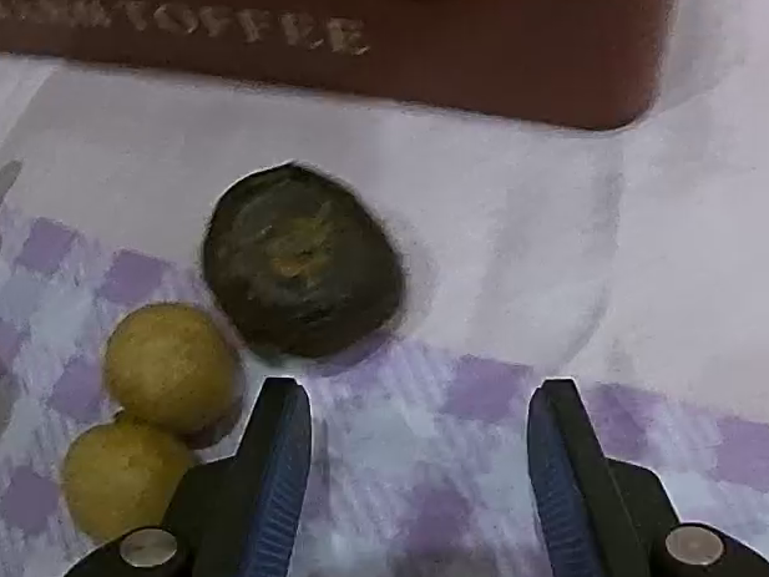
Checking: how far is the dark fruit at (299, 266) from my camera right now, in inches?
5 in
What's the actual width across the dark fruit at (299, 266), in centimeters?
3 cm
